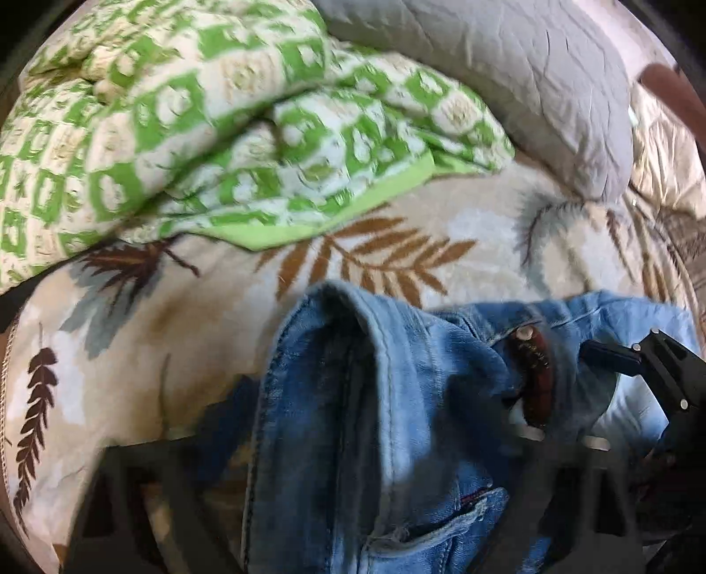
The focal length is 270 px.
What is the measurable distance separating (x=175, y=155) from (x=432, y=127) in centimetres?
21.6

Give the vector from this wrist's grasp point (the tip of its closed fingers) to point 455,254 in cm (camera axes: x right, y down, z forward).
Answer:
(7.2, -6.9, 4.6)

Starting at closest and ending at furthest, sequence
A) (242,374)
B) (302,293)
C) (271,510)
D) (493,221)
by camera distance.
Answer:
(271,510)
(242,374)
(302,293)
(493,221)

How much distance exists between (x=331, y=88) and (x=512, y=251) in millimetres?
193

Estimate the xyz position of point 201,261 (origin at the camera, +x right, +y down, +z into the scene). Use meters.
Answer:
(-0.092, -0.026, 0.147)

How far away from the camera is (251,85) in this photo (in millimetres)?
110

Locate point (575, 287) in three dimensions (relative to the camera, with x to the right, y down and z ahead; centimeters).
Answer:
(19.7, -1.4, 17.8)

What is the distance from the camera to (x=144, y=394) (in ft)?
0.37

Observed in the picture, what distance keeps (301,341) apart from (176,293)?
9.1 centimetres

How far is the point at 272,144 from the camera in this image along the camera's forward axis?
0.15 metres

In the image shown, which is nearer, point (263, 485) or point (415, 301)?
point (263, 485)

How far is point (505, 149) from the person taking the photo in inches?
9.22

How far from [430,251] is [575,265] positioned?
0.522 ft

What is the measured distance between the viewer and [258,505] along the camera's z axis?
7.8cm

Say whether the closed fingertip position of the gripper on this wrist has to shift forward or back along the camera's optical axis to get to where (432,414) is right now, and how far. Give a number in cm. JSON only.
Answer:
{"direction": "back", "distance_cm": 4.7}

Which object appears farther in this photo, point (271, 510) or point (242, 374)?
point (242, 374)

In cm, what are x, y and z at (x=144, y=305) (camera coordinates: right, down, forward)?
(-12.8, 0.1, 13.2)

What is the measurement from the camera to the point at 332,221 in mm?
168

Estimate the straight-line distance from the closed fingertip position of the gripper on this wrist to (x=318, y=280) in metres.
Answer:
0.06

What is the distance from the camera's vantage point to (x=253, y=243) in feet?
0.50

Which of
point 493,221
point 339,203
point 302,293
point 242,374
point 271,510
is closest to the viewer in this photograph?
point 271,510

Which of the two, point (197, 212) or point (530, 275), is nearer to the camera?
point (197, 212)

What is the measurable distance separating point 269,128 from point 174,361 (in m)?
0.16

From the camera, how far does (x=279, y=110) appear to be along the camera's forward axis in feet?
0.47

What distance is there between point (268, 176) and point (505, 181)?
230 mm

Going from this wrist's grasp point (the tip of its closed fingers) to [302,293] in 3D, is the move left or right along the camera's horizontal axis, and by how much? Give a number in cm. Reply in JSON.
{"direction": "left", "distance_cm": 2.7}

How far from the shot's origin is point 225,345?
129 mm
